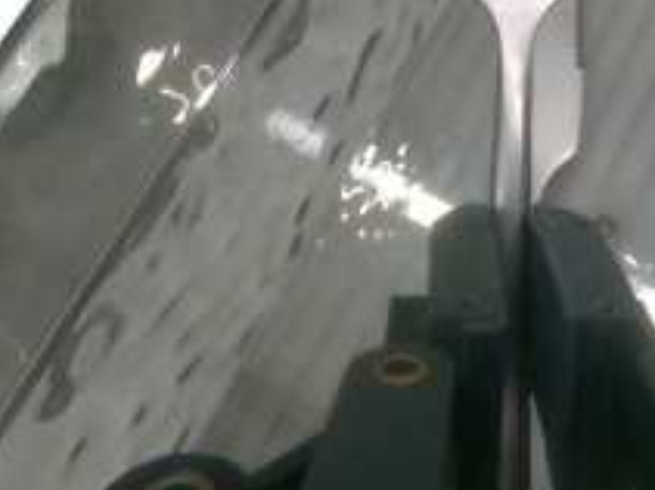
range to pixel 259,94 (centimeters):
14.5
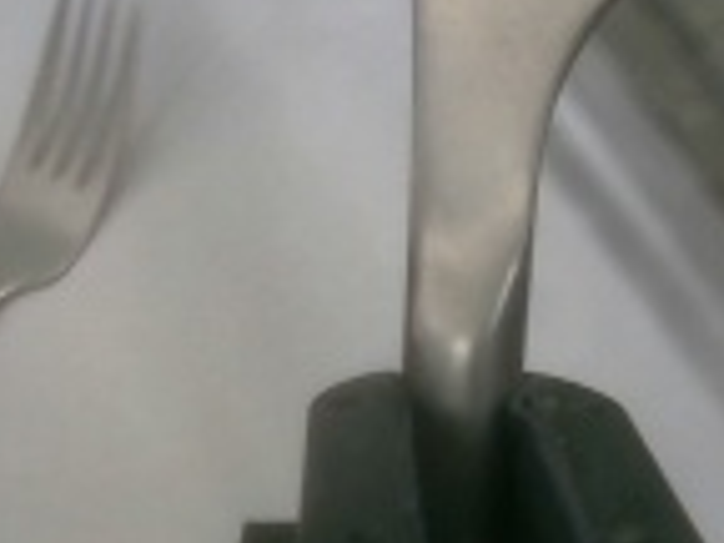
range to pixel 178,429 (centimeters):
20.9
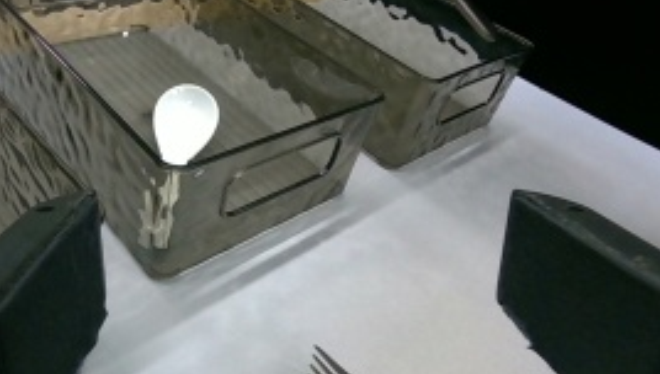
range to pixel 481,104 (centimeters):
44.2
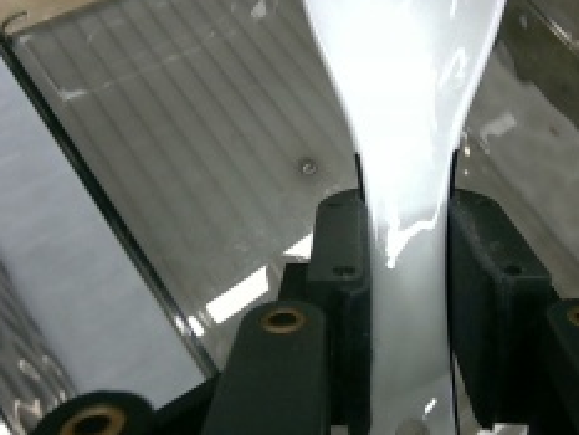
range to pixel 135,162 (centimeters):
22.3
